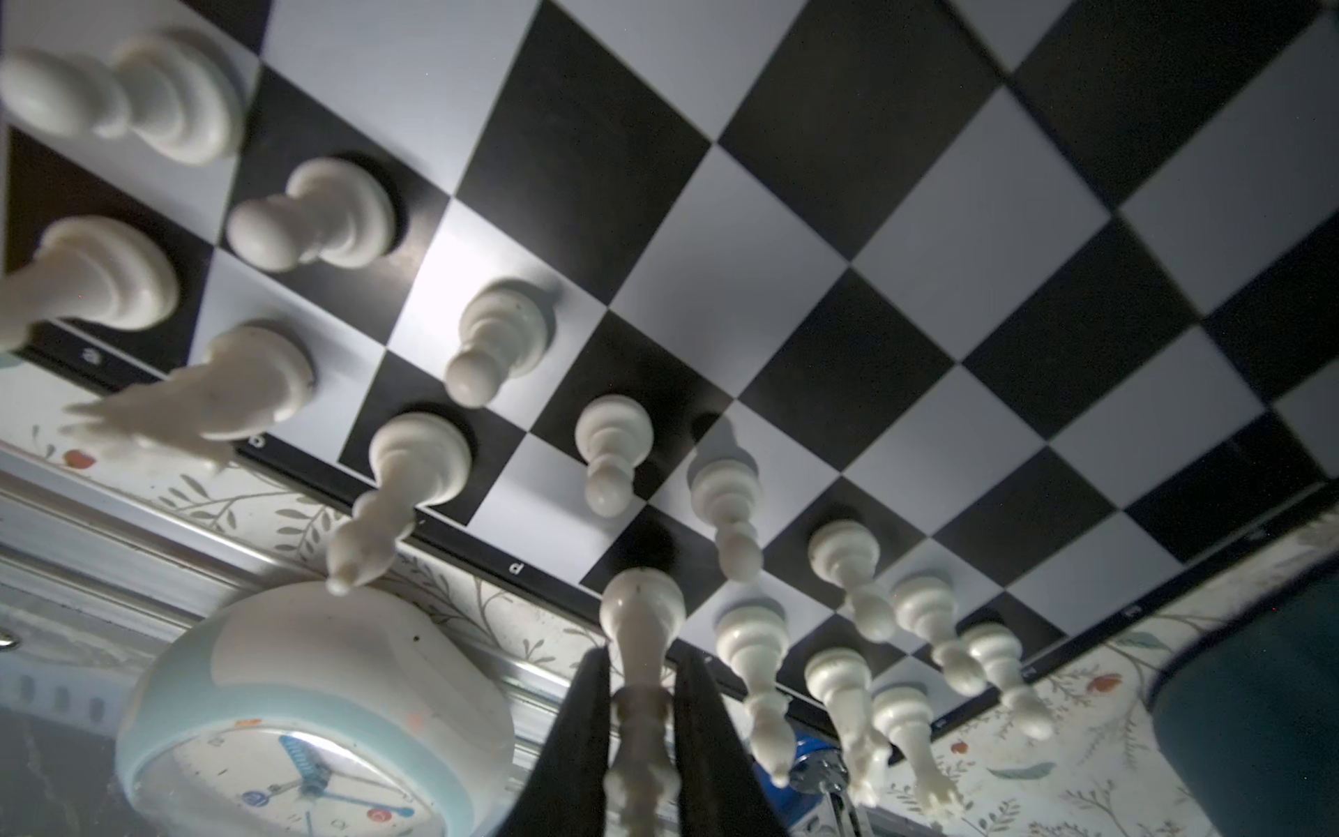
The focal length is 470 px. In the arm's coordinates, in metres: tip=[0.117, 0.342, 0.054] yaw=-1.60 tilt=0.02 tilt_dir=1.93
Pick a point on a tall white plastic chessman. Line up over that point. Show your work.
Tall white plastic chessman: pixel (644, 600)
Spot straight below the gripper: (641, 676)
Gap right in the picture ≈ 0.000 m
Gap up in the picture ≈ 0.006 m
Picture right, in the arm's axes = (cos(yaw), sin(yaw)) = (cos(-1.60), sin(-1.60)) = (-0.029, -1.000)
Picture up, in the arm's axes = (-sin(yaw), cos(yaw)) = (1.000, -0.029)
Move = gap right · picture right + gap up · picture up = 0.000 · (-0.029, -1.000) + 0.006 · (1.000, -0.029) = (0.006, 0.000) m
Goal = tip + move = (0.117, 0.342) + (0.006, 0.000) = (0.123, 0.342) m
Length of the move = √(0.006² + 0.000²) = 0.006 m
Already lined up (within 0.02 m)? 0.006 < 0.02, so yes
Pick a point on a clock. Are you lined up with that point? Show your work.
Clock: pixel (314, 719)
Spot straight below the gripper: (641, 676)
Gap right in the picture ≈ -0.082 m
Gap up in the picture ≈ -0.029 m
Picture right, in the arm's axes = (cos(yaw), sin(yaw)) = (cos(-1.60), sin(-1.60)) = (-0.029, -1.000)
Picture up, in the arm's axes = (-sin(yaw), cos(yaw)) = (1.000, -0.029)
Move = gap right · picture right + gap up · picture up = -0.082 · (-0.029, -1.000) + (-0.029) · (1.000, -0.029) = (-0.027, 0.083) m
Goal = tip + move = (0.117, 0.342) + (-0.027, 0.083) = (0.090, 0.425) m
Length of the move = √((-0.027)² + 0.083²) = 0.087 m
Lined up (within 0.02 m)? 0.087 ≥ 0.02, so no
